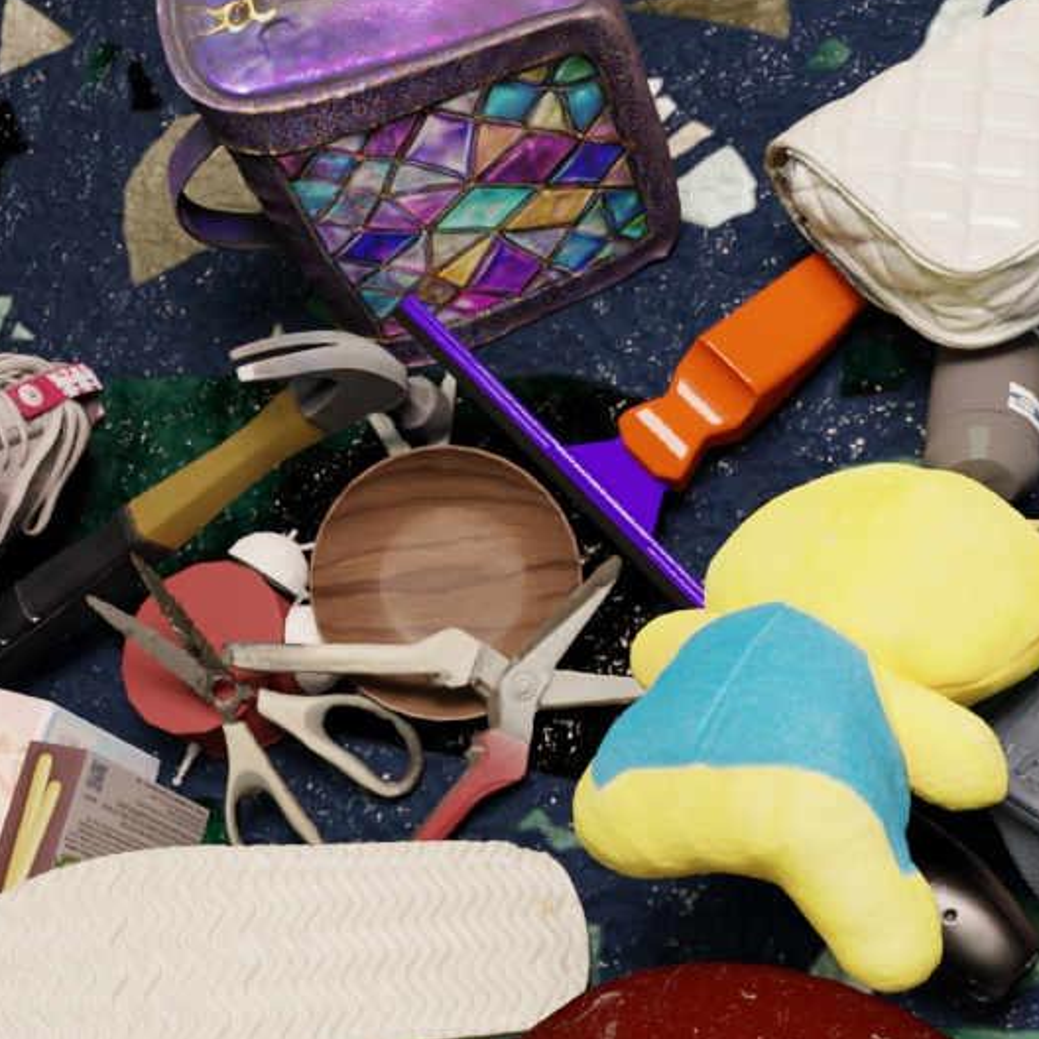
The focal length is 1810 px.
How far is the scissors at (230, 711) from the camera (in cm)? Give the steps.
Opposite edges: (88, 597), (407, 794)
Physical span across the line of sight ≈ 16.5 cm
Span in the image = √((407 - 88)² + (794 - 597)²) = 375 px
Depth = focal length · physical span / span in the image = 1810 · 16.5 / 375 = 79.6 cm
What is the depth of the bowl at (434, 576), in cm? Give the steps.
Opposite edges: (526, 470), (363, 690)
Physical span across the line of sight ≈ 12.1 cm
Span in the image = √((526 - 363)² + (690 - 470)²) = 274 px
Depth = focal length · physical span / span in the image = 1810 · 12.1 / 274 = 79.9 cm
